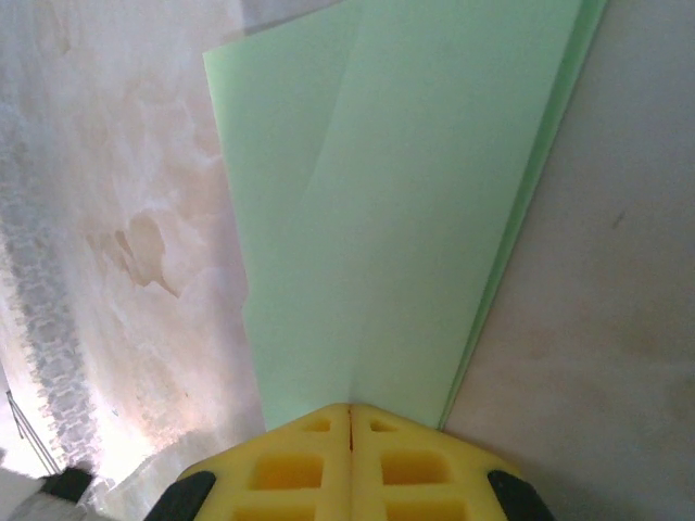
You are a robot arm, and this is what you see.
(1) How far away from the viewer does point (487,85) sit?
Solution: Its depth is about 5.7cm.
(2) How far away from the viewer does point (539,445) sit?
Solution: Its depth is about 6.5cm.
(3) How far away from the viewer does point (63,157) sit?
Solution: Its depth is about 18.0cm.
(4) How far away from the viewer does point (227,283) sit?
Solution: Its depth is about 11.5cm.
